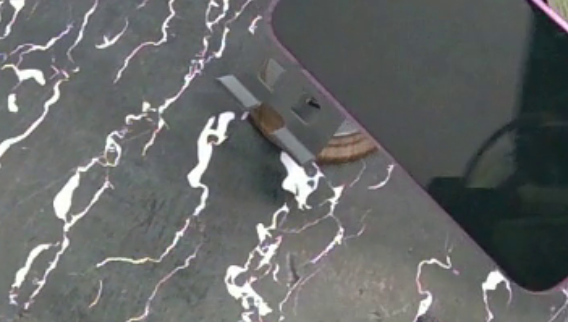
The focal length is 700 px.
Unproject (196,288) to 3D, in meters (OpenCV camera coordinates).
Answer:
(-0.045, 0.066, 0.356)

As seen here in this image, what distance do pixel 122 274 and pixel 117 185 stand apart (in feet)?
0.17

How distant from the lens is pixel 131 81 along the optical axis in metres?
0.41

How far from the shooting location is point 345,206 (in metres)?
0.39

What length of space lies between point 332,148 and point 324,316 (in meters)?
0.10

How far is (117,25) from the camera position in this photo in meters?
0.42

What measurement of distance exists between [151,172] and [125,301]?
0.244ft

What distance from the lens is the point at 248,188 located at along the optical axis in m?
0.39

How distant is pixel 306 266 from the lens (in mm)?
374

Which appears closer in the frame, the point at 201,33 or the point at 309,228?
the point at 309,228

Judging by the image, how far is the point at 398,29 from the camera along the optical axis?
260 millimetres

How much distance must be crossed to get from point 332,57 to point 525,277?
0.10 metres

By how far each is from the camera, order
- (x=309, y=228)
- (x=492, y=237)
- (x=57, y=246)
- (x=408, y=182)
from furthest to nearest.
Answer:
(x=408, y=182) > (x=309, y=228) > (x=57, y=246) > (x=492, y=237)

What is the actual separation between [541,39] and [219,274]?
0.639 ft

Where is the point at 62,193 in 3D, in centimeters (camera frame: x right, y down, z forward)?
(-11.8, 1.7, 36.5)

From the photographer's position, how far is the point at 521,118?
0.24 meters

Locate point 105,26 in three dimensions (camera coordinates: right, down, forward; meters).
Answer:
(-0.106, -0.078, 0.418)

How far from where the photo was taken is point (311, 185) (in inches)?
15.62

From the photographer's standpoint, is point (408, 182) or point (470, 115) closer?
point (470, 115)

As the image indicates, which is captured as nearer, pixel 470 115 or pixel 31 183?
pixel 470 115

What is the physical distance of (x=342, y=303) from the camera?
0.37 metres

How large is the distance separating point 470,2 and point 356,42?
0.134 feet

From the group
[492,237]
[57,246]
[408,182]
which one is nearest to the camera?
[492,237]
